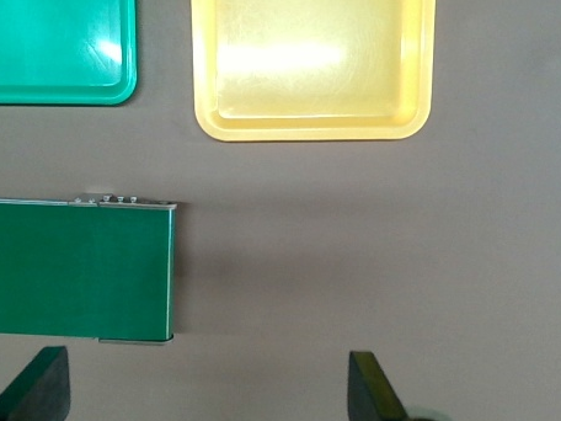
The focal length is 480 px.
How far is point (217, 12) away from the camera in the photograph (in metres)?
0.525

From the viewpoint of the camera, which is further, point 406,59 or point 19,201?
point 406,59

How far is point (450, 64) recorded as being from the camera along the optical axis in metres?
0.558

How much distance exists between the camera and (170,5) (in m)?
0.520

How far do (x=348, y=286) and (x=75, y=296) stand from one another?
0.322m

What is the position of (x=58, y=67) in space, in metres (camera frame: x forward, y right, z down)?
(0.524, -0.256, -0.165)

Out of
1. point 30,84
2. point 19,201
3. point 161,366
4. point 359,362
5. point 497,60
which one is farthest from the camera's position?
point 161,366

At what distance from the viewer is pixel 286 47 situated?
1.770 feet

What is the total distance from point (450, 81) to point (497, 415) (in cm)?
43.7

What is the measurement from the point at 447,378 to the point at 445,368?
1.4 centimetres

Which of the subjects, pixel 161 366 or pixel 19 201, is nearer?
pixel 19 201

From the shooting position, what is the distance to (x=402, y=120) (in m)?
0.552

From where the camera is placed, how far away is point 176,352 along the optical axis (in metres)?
0.604

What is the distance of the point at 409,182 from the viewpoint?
58.3 centimetres

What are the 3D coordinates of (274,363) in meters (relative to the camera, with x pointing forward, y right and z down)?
(0.617, -0.008, 0.195)

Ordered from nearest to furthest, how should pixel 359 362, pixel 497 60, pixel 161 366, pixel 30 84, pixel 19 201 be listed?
pixel 359 362
pixel 19 201
pixel 30 84
pixel 497 60
pixel 161 366

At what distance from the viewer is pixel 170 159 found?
55.5 centimetres

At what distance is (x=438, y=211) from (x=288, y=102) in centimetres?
22.5

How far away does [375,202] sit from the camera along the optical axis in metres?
0.585

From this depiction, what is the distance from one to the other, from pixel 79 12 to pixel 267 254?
35.7 centimetres

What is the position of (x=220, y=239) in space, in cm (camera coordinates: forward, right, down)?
(57.9, -7.3, 3.5)

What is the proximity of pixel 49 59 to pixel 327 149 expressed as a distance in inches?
13.38

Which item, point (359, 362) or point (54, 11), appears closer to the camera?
point (359, 362)
